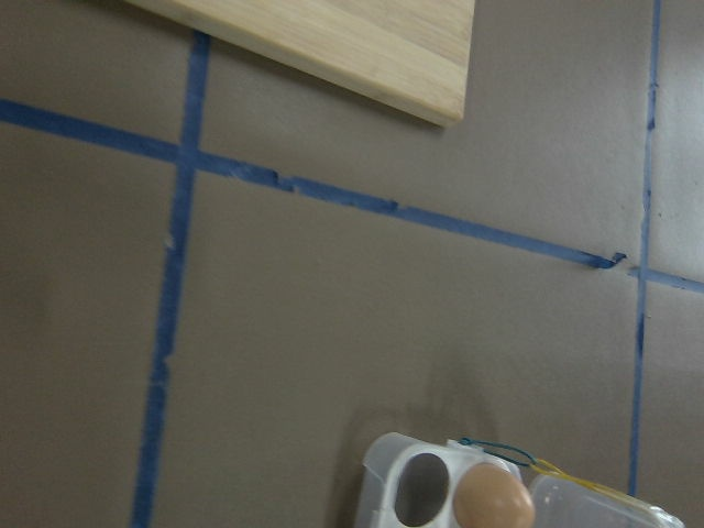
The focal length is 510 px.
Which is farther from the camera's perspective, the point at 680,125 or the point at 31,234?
the point at 680,125

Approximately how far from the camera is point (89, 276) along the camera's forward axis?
0.243 meters

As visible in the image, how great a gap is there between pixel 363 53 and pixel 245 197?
11.3 centimetres

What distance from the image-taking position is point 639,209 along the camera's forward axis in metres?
0.460

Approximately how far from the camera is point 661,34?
19.14 inches

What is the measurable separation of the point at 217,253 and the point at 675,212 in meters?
0.440

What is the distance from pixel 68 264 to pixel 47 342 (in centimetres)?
3.7

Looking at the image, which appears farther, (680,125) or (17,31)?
(680,125)

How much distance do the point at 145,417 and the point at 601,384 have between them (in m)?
0.357

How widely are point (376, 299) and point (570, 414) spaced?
20.4 centimetres

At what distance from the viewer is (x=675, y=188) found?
19.25 inches

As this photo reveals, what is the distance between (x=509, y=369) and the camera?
37.7cm

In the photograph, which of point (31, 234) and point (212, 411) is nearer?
point (31, 234)

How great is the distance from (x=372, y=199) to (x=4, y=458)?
0.231 m

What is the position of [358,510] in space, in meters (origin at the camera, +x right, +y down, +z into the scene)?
(0.003, 0.147, 0.309)

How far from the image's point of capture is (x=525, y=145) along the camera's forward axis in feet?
1.281

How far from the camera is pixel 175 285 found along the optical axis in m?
0.262

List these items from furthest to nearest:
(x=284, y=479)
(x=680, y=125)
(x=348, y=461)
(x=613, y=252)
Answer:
1. (x=680, y=125)
2. (x=613, y=252)
3. (x=348, y=461)
4. (x=284, y=479)

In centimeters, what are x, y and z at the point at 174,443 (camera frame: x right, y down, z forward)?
(-9.1, 9.0, 26.0)

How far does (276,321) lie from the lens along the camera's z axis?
289 millimetres

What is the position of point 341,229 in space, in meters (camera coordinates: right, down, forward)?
(-0.007, -0.023, 0.311)

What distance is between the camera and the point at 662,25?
488 mm

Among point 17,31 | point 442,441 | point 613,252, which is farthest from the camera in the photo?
point 613,252
